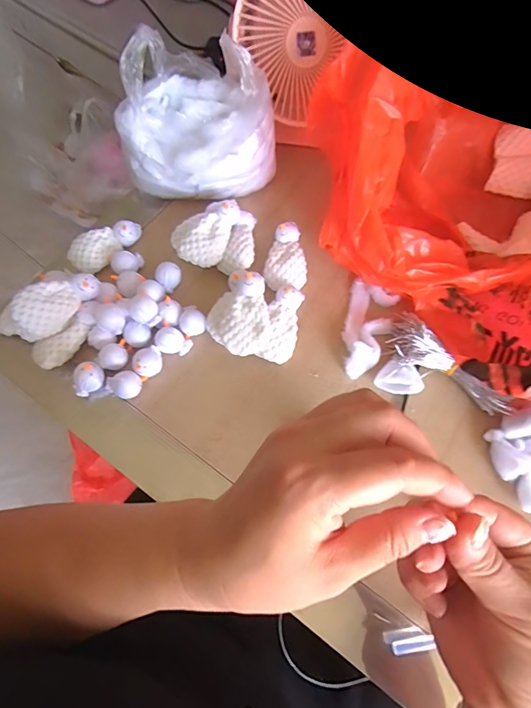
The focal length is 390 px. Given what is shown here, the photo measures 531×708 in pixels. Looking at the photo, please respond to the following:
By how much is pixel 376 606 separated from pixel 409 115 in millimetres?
486

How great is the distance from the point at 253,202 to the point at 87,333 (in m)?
0.234

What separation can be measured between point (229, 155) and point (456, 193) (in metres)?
0.243

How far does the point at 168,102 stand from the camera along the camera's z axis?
420mm

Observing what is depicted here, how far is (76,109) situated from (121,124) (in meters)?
0.940

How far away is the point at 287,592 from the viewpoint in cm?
15.5

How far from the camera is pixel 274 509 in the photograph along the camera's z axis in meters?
0.151

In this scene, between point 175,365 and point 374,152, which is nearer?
point 374,152

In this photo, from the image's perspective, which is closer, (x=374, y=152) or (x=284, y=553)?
(x=284, y=553)

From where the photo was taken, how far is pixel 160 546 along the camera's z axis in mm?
187

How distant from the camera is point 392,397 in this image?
36.8 centimetres

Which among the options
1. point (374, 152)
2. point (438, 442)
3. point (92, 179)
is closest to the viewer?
point (374, 152)

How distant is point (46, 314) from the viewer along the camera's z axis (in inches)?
13.31

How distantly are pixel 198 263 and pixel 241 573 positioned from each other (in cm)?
30.2

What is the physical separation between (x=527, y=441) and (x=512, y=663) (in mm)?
214

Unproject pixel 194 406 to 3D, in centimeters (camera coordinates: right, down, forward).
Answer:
(-6.6, 5.0, 36.9)

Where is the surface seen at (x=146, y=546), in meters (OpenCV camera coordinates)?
(-0.058, 0.094, 0.193)

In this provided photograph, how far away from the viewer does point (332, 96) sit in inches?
13.43

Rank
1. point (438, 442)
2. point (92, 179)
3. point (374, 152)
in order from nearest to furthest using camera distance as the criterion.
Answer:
point (374, 152), point (438, 442), point (92, 179)

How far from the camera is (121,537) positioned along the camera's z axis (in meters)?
0.205

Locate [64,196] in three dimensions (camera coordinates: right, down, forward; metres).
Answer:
(-0.646, -0.509, 1.271)

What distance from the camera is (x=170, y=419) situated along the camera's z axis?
1.195 ft

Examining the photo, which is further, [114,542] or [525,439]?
[525,439]
